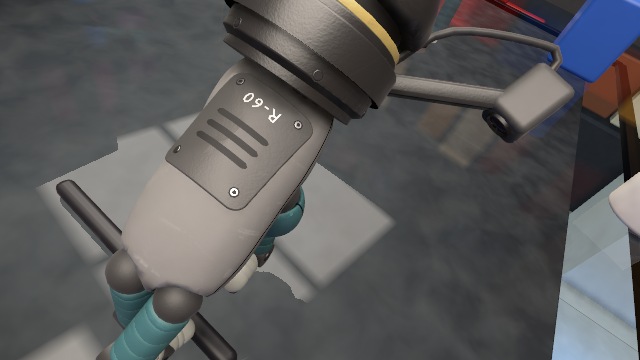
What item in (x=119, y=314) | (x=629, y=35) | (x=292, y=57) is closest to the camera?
(x=292, y=57)

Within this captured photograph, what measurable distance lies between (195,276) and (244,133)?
4.6cm

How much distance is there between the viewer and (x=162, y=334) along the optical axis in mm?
108

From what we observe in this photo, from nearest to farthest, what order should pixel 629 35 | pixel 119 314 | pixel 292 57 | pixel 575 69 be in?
1. pixel 292 57
2. pixel 119 314
3. pixel 629 35
4. pixel 575 69

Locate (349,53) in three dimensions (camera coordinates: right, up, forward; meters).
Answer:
(0.009, 0.037, 0.102)

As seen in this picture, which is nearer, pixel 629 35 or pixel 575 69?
pixel 629 35

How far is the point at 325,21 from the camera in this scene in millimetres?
98

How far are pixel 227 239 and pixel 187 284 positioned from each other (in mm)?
17

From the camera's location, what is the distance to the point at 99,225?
186mm

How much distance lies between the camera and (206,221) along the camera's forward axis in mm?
105

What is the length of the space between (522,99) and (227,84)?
0.350ft

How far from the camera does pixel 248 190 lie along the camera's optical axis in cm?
10.9

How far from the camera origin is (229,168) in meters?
0.11

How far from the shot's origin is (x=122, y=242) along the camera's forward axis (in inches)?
4.28

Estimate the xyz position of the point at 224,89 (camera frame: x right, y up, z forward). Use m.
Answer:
(-0.032, 0.031, 0.120)

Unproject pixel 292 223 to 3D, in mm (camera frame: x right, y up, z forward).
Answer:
(-10, -17, 135)

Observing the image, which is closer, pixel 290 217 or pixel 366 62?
pixel 366 62

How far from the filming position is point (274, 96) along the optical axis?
11.8 centimetres

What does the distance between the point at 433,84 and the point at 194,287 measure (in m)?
0.11

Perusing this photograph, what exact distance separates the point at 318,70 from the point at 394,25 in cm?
3.2

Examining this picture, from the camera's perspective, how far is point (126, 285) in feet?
0.35

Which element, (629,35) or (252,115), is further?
(629,35)
